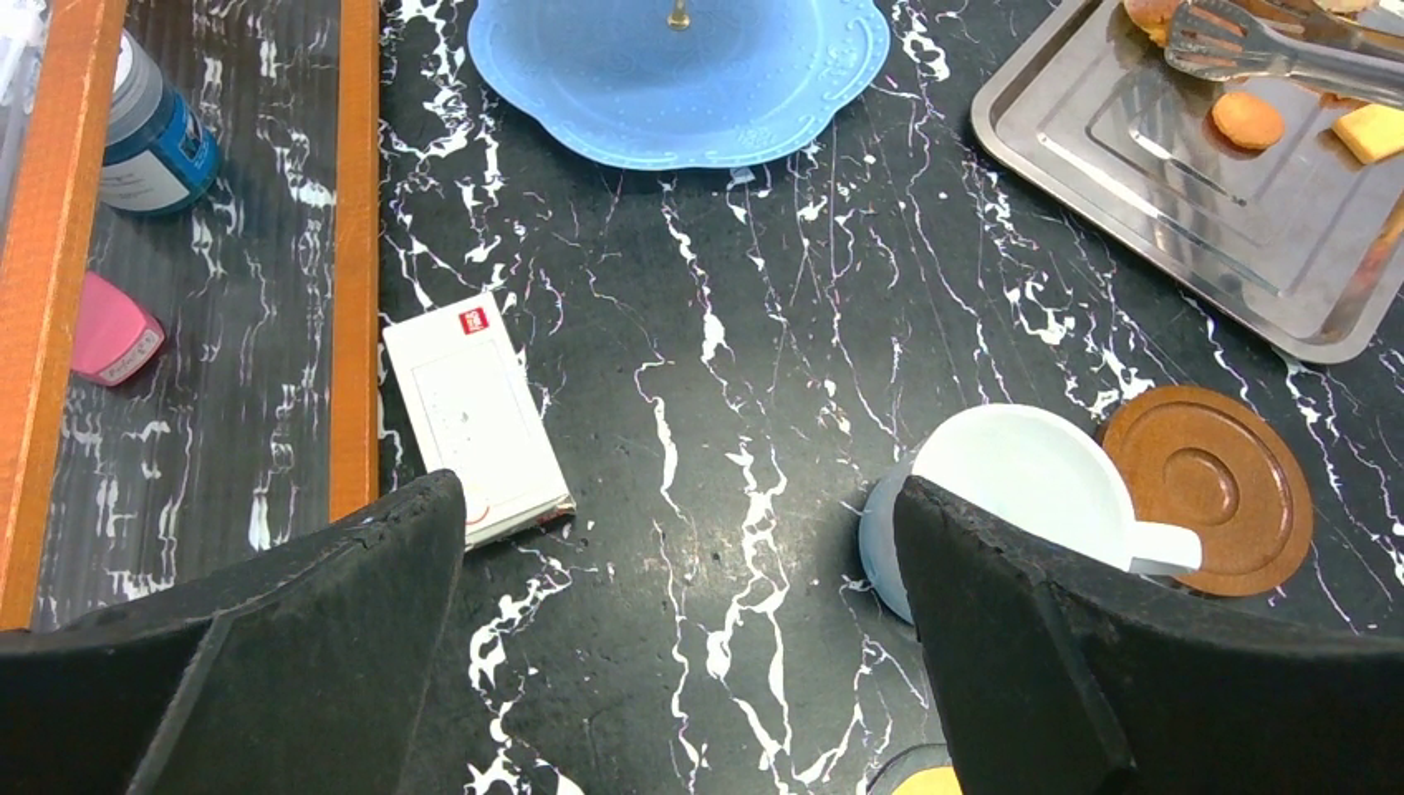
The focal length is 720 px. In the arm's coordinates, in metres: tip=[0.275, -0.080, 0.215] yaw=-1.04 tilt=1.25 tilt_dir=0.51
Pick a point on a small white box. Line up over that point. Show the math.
Small white box: pixel (480, 431)
Going straight down, the gripper lands at: (656, 599)
Error right in the image ≈ -0.081 m
Error up in the image ≈ 0.069 m
Image right, in the arm's axes = (cos(yaw), sin(yaw)) = (cos(-1.04), sin(-1.04)) = (0.506, -0.862)
Image up, in the arm's axes = (-sin(yaw), cos(yaw)) = (0.862, 0.506)
Move = error right × image right + error up × image up = -0.081 × (0.506, -0.862) + 0.069 × (0.862, 0.506) = (0.018, 0.105) m
Target = tip + move = (0.275, -0.080) + (0.018, 0.105) = (0.293, 0.025) m
Distance to move = √(0.018² + 0.105²) = 0.107 m
Already lined up (within 0.02 m)? 0.107 ≥ 0.02, so no
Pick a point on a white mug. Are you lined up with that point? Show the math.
White mug: pixel (1007, 454)
Going straight down, the gripper lands at: (656, 599)
Error right in the image ≈ 0.137 m
Error up in the image ≈ 0.048 m
Image right, in the arm's axes = (cos(yaw), sin(yaw)) = (cos(-1.04), sin(-1.04)) = (0.506, -0.862)
Image up, in the arm's axes = (-sin(yaw), cos(yaw)) = (0.862, 0.506)
Move = error right × image right + error up × image up = 0.137 × (0.506, -0.862) + 0.048 × (0.862, 0.506) = (0.111, -0.094) m
Target = tip + move = (0.275, -0.080) + (0.111, -0.094) = (0.386, -0.174) m
Distance to move = √(0.111² + (-0.094)²) = 0.145 m
Lined up (within 0.02 m)? 0.145 ≥ 0.02, so no
